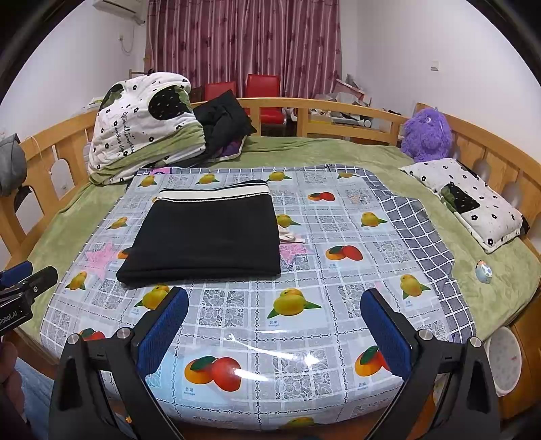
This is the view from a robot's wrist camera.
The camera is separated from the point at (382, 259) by 0.41 m.
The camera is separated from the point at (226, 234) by 0.41 m.
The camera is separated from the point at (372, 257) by 0.42 m.
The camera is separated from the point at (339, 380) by 0.23 m.
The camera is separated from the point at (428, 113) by 0.85 m.
